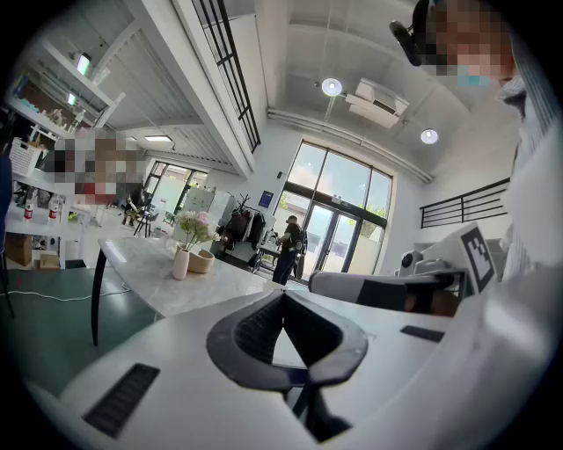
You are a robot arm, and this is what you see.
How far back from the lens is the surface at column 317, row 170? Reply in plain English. 13.4 ft from the camera.
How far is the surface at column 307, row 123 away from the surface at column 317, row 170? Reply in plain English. Roughly 5.4 ft in a straight line.
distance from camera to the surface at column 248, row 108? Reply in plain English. About 8.5 ft.
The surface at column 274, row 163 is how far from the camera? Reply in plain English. That's 12.7 ft.
